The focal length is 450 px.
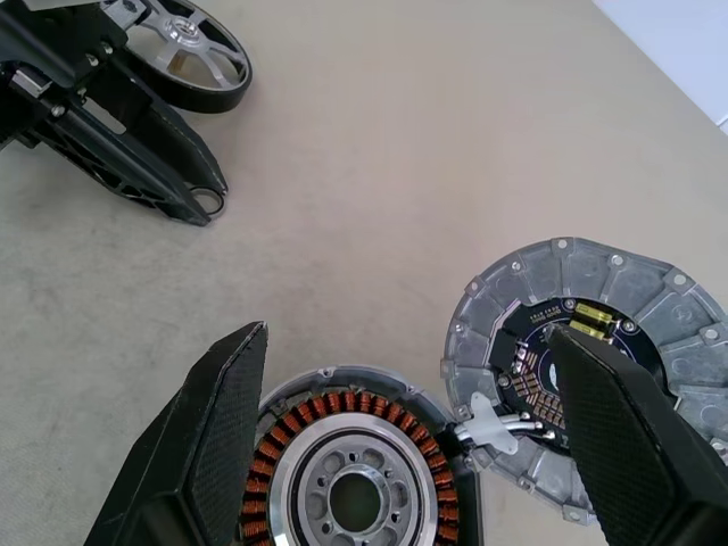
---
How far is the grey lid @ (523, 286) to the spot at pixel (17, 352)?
171 millimetres
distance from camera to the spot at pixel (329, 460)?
144 millimetres
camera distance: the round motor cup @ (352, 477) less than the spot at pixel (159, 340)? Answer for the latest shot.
Yes
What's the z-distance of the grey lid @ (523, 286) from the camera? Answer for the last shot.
139 millimetres
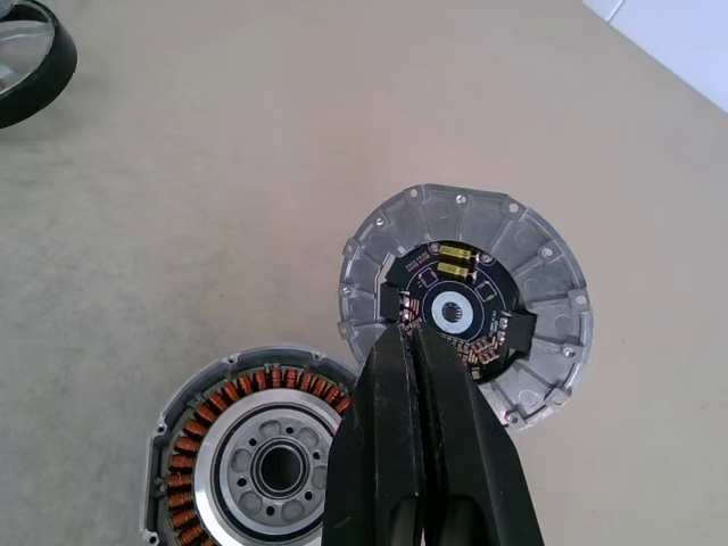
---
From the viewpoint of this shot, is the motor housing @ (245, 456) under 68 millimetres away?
No
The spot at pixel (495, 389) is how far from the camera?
138 millimetres
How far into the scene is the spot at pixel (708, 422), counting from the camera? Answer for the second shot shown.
235 millimetres
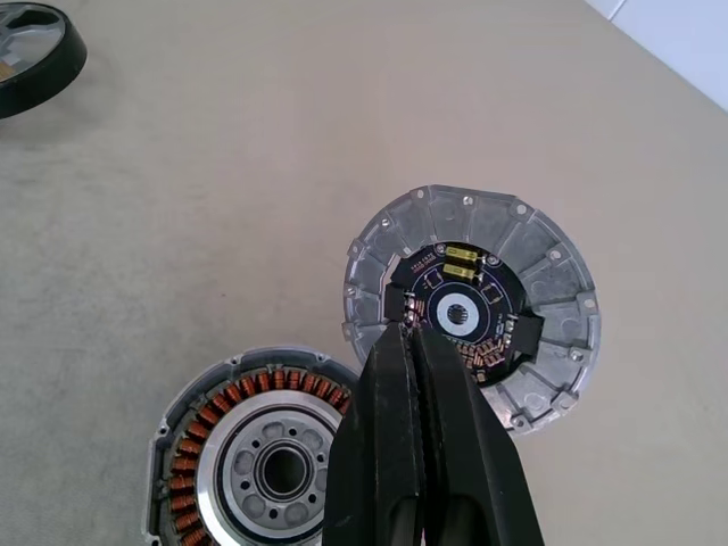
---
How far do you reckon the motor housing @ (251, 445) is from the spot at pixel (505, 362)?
87 millimetres
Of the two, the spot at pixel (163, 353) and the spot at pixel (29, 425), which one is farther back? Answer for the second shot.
The spot at pixel (163, 353)
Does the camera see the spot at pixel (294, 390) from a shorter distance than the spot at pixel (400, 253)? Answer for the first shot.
Yes
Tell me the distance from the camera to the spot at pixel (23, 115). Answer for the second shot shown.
216 millimetres
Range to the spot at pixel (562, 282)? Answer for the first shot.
132 millimetres
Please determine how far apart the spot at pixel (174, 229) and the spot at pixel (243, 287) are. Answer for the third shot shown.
45 millimetres
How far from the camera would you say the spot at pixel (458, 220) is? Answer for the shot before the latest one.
134 millimetres
